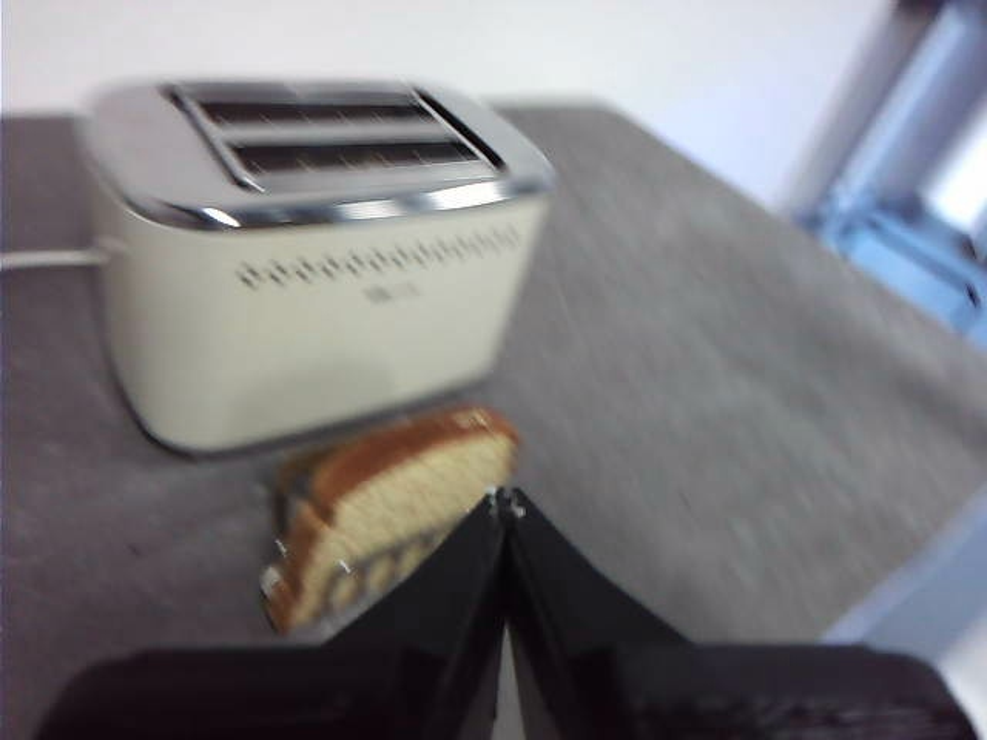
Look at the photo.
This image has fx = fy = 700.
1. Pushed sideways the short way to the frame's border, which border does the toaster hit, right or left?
left
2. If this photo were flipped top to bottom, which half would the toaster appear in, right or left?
left
